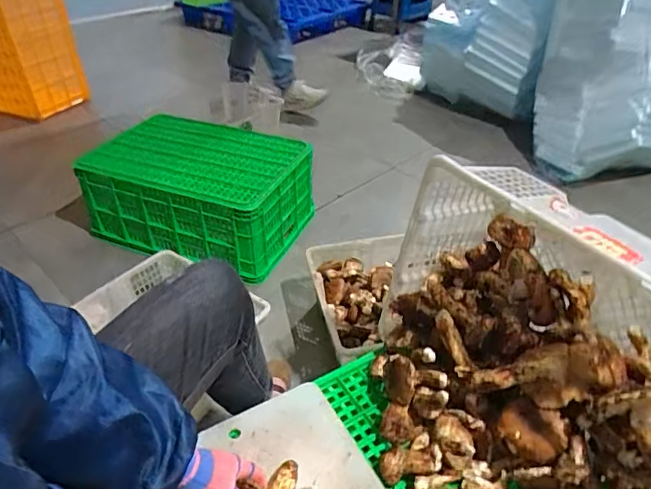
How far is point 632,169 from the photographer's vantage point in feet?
5.279

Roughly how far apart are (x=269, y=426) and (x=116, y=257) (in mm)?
1091

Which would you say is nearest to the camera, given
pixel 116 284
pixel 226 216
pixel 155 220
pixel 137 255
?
pixel 116 284

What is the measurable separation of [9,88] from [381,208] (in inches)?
79.83

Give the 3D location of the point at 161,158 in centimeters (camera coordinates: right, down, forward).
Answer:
(-49.4, -26.0, 144.5)

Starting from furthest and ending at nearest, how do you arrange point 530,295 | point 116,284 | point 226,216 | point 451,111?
point 451,111, point 226,216, point 116,284, point 530,295

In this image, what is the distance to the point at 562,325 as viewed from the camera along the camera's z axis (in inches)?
26.10

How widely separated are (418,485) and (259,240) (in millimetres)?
774

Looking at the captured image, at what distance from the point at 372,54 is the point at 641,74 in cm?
132.1

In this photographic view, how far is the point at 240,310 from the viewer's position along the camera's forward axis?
643 millimetres

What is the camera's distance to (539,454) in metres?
0.593

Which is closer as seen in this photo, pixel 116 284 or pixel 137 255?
pixel 116 284

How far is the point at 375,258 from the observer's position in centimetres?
122.2

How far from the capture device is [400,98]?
2.359 metres

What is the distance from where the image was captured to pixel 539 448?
0.592m

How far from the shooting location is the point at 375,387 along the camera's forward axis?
31.13 inches

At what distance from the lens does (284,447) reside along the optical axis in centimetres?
68.2

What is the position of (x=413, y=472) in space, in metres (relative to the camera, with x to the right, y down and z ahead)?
(0.117, 0.304, 0.641)

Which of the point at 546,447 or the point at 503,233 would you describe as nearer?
the point at 546,447

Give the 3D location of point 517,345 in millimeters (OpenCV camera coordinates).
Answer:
(262, 138, 657)

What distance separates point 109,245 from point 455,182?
127.1 cm

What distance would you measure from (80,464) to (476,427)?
0.481 meters

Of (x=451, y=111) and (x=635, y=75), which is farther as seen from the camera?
(x=451, y=111)
